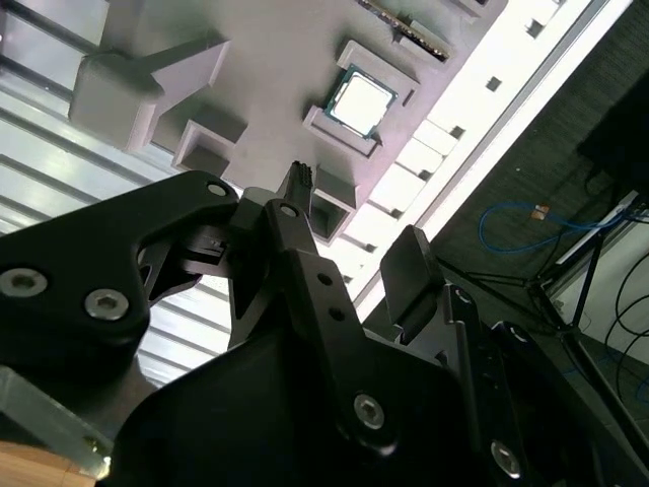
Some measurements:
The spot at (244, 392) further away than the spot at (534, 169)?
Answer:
no
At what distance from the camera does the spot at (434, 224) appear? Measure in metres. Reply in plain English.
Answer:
I'd estimate 0.341 meters.
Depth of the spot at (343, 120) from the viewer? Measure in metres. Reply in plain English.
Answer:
Roughly 0.279 meters.
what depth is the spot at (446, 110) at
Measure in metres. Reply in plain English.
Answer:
0.290 meters, roughly.
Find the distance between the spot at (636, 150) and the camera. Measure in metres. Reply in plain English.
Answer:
That's 1.083 meters.
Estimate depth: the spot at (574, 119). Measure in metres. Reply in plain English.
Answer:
That's 1.112 meters.
